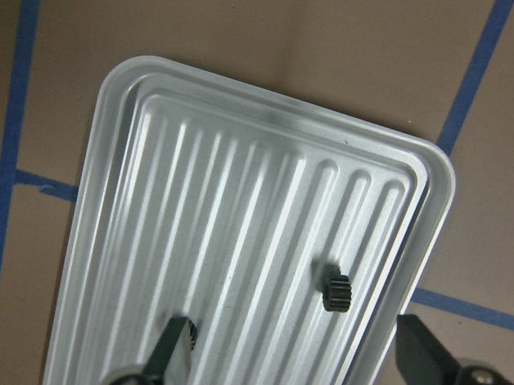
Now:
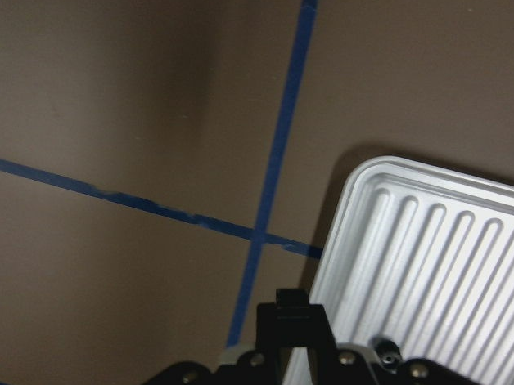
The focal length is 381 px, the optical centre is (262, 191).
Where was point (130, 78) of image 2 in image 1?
out of view
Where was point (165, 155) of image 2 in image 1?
out of view
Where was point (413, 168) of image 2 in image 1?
[187, 80]
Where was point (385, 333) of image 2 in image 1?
[177, 306]
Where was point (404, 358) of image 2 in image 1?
[205, 341]
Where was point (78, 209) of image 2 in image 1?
out of view
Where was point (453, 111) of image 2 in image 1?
[232, 9]
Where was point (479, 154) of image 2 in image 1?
[267, 66]
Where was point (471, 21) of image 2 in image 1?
out of view
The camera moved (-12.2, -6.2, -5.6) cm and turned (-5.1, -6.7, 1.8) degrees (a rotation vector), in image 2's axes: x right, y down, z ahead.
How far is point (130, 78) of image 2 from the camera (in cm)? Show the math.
Match in image 1: out of view, so can't triangulate
Estimated depth ≈ 26.7 cm
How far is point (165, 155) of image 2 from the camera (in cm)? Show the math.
Match in image 1: out of view, so can't triangulate
Estimated depth ≈ 28.3 cm
